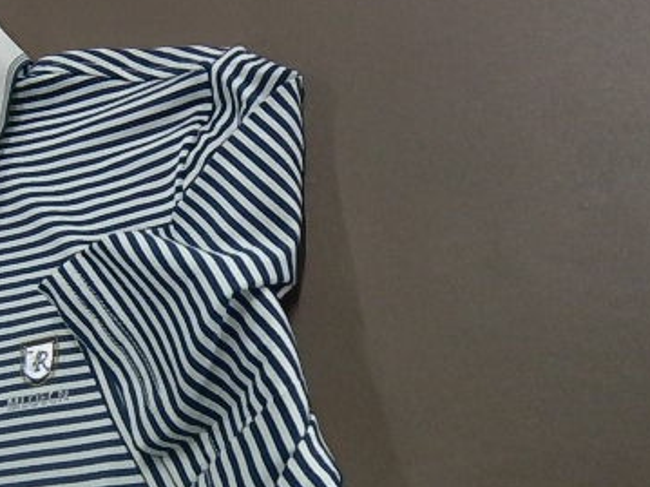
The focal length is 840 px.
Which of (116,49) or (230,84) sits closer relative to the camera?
(230,84)

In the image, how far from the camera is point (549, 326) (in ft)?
0.95

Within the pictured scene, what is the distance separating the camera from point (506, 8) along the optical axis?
341 mm

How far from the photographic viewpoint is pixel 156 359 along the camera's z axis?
0.33 m

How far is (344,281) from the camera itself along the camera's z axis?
324mm

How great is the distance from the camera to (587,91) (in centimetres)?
31.6

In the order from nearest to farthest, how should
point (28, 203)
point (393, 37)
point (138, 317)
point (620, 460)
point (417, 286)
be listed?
1. point (620, 460)
2. point (417, 286)
3. point (138, 317)
4. point (393, 37)
5. point (28, 203)

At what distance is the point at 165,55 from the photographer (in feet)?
1.29

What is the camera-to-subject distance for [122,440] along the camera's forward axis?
329mm

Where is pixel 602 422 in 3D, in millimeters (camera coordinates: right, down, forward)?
(89, 58, 272)

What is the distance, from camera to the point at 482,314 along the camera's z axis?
0.30 m

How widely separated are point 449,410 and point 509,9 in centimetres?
15.9

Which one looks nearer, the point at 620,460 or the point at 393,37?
the point at 620,460

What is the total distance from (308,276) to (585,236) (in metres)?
0.10

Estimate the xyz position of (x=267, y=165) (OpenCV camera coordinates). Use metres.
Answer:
(-0.023, -0.031, 0.339)

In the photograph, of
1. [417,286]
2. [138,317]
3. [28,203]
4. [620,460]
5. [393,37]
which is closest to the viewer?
[620,460]

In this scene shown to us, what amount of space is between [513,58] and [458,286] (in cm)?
9.3

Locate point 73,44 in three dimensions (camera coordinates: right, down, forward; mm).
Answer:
(-127, -100, 425)

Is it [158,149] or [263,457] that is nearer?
[263,457]

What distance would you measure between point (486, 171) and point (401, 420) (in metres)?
0.10

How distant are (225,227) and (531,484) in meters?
0.15

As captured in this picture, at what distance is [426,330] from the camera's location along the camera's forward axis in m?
0.30

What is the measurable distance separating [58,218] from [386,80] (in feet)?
0.52
